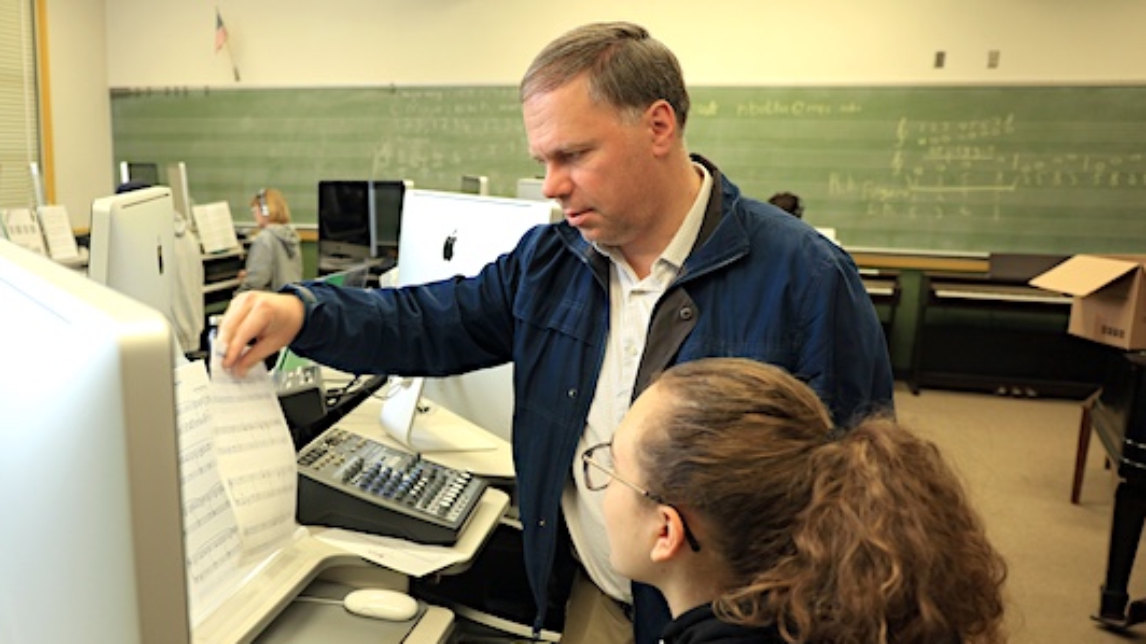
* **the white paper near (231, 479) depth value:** 5.1 ft
